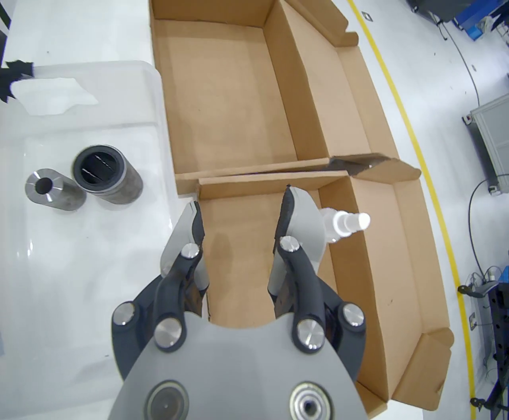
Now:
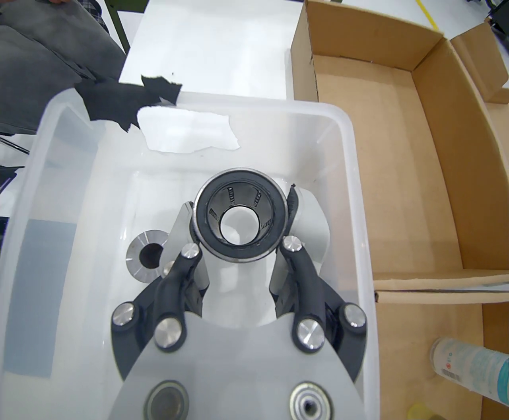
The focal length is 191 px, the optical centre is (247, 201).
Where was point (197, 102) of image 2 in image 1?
[48, 71]
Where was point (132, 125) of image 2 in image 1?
[9, 97]
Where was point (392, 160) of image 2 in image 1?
[242, 101]
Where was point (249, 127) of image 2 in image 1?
[95, 84]
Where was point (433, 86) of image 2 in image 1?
[273, 39]
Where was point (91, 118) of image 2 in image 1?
out of view
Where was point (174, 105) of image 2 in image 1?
[33, 77]
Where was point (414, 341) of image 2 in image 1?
[265, 221]
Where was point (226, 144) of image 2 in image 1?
[87, 100]
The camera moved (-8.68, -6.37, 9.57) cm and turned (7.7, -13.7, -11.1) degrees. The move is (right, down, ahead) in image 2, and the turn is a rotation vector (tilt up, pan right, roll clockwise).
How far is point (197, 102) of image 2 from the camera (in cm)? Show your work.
In image 1: (48, 71)
Lens distortion: too large to triangulate
Estimated depth ~ 12.1 cm
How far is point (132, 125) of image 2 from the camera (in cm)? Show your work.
In image 1: (9, 97)
Lens distortion: too large to triangulate
Estimated depth ~ 13.8 cm
